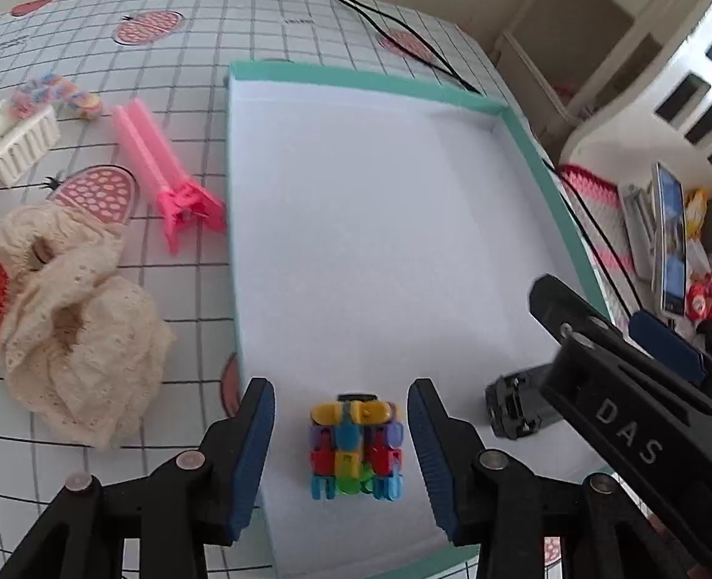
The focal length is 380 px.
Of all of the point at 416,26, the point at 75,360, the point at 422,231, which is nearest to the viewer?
the point at 75,360

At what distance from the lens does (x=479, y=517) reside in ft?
0.206

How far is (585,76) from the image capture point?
1.633 ft

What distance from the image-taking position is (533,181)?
0.277 metres

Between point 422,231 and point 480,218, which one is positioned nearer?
point 422,231

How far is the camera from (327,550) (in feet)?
0.465

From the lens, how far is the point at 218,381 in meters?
0.161

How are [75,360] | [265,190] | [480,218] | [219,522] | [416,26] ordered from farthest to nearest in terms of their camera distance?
[416,26], [480,218], [265,190], [75,360], [219,522]

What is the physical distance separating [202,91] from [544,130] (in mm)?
397

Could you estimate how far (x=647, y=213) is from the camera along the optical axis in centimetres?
33.3

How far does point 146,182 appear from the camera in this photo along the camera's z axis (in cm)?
17.0

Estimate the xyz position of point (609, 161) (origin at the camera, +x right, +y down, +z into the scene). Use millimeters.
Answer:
(275, -137, 328)

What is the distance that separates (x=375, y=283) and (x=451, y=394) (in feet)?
0.235

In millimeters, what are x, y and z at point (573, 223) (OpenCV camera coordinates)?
(161, -48, 246)

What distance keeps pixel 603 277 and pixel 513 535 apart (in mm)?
314

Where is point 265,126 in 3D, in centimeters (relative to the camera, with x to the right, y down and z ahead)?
(-5.8, -10.6, 22.7)

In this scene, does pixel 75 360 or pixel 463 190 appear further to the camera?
pixel 463 190

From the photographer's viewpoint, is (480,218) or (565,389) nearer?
(565,389)

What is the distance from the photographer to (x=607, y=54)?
451 mm

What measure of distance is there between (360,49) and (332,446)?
33.3 centimetres

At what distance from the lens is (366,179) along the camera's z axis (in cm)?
23.3

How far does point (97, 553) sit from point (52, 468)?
11.6cm

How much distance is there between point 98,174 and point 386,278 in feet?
0.594
